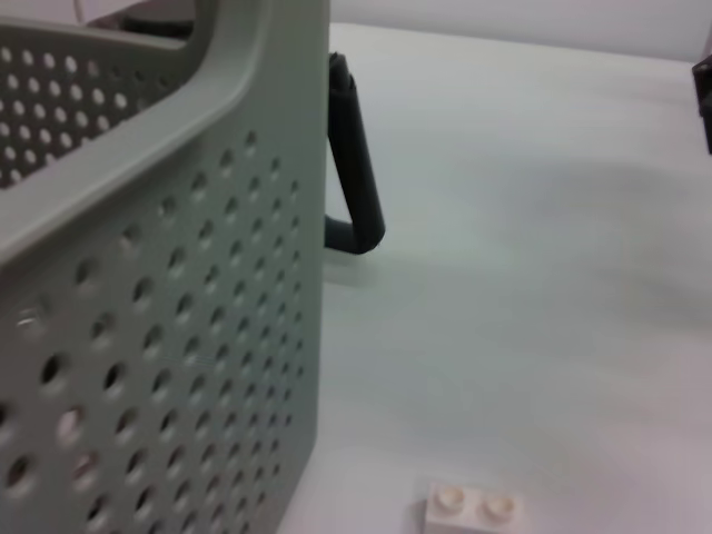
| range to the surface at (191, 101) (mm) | 107 |
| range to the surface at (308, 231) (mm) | 182 |
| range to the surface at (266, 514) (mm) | 195 |
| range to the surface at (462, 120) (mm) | 510 |
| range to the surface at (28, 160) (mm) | 276 |
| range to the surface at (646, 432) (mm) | 259 |
